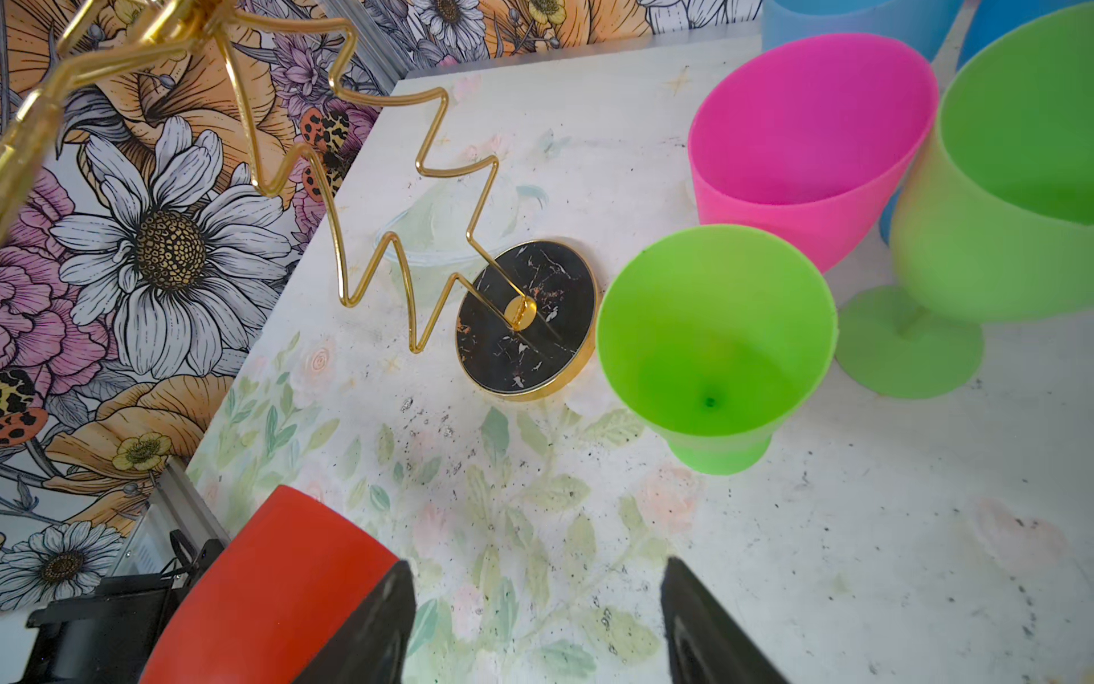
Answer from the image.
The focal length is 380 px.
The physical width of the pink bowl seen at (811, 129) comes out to 8.4cm.
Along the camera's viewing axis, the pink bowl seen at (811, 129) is 19.3cm out.
